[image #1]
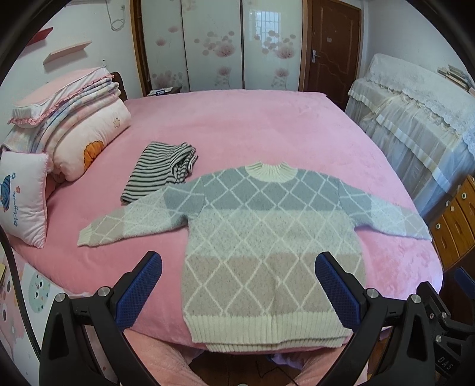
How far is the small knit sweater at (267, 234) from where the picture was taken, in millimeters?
Measured from the camera, the small knit sweater at (267, 234) is 424 millimeters away.
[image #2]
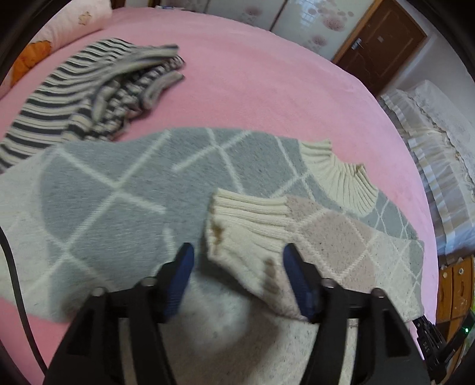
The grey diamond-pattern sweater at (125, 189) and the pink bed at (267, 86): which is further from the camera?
Of the two, the grey diamond-pattern sweater at (125, 189) and the pink bed at (267, 86), the farther is the pink bed.
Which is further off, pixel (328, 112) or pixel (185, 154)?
Of pixel (328, 112) and pixel (185, 154), the one with the larger depth is pixel (328, 112).
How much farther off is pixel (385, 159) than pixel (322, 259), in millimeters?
From the viewpoint, pixel (385, 159) is farther than pixel (322, 259) by approximately 188 millimeters.
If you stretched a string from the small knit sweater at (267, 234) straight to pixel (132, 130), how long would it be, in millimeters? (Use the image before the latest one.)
Measured point to point, the small knit sweater at (267, 234) and pixel (132, 130) are 1024 millimeters apart.
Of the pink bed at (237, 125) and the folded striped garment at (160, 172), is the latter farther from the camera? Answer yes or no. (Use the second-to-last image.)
No.
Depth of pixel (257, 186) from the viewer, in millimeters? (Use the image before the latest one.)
Pixel (257, 186) appears at a camera distance of 537 millimeters.
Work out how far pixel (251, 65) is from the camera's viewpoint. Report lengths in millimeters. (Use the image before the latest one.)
Pixel (251, 65) lies at roughly 1727 millimeters from the camera.
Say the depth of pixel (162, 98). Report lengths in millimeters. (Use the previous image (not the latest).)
From the lens, pixel (162, 98) is about 1405 millimeters away.
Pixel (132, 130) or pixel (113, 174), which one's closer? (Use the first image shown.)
Between pixel (113, 174) and pixel (132, 130), the lens is nearest to pixel (113, 174).
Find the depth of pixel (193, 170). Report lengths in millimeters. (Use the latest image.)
From the lens, pixel (193, 170) is about 140 millimeters away.
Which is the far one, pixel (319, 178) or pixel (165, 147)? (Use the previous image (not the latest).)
Of pixel (319, 178) and pixel (165, 147), the more distant from the viewpoint is pixel (165, 147).
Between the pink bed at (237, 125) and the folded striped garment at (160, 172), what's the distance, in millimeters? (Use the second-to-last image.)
The distance separating the pink bed at (237, 125) and the folded striped garment at (160, 172) is roughly 488 millimeters.
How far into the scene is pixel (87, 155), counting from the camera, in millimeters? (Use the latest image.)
The camera depth at pixel (87, 155) is 107 millimeters.
